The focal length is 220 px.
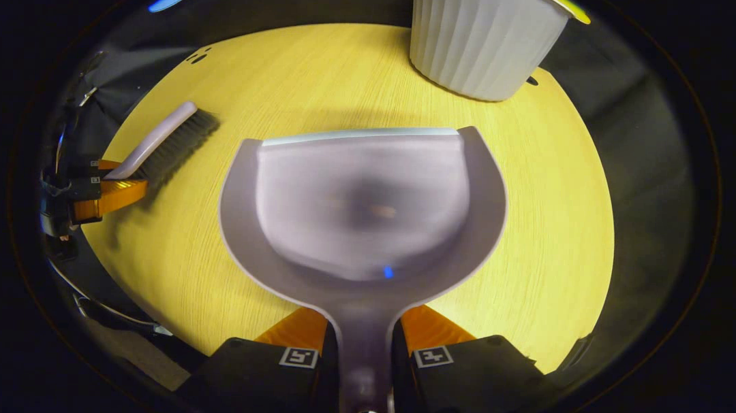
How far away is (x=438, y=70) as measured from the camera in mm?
224

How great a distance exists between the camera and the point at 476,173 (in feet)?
0.520

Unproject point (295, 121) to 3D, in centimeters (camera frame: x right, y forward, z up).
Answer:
(-8.5, 22.8, 11.3)

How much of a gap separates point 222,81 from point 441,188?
0.415m

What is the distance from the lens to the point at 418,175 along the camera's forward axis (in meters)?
0.175

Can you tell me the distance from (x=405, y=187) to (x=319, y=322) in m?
0.129

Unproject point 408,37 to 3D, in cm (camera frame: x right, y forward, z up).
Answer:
(8.4, 30.2, 38.3)

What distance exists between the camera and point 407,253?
0.534 ft

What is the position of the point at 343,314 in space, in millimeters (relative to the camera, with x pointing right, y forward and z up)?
(-13, 111, -71)

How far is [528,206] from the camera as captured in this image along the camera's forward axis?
0.198m

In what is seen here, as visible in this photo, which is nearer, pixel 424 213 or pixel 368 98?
pixel 424 213

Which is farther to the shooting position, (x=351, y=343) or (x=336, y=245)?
(x=336, y=245)

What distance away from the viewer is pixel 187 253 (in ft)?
0.583

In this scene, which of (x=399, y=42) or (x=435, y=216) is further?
(x=399, y=42)

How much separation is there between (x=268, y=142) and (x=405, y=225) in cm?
14.9

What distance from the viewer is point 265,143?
7.14 inches

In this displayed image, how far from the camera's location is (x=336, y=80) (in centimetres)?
25.1

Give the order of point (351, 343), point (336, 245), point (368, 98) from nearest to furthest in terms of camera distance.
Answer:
1. point (351, 343)
2. point (336, 245)
3. point (368, 98)

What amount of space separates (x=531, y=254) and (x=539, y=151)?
0.528ft

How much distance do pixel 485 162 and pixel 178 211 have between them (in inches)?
12.96

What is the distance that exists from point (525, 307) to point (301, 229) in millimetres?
245

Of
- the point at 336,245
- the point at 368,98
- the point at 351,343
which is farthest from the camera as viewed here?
the point at 368,98

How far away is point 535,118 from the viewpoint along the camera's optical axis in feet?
0.792
